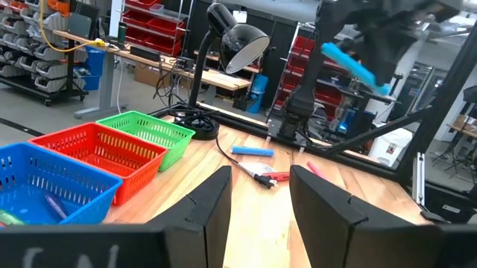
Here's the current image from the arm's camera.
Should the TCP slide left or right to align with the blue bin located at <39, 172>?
left
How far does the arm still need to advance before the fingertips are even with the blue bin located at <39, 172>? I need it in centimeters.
18.4
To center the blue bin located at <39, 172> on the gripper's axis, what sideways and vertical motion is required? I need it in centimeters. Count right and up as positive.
(-27.8, -9.8)
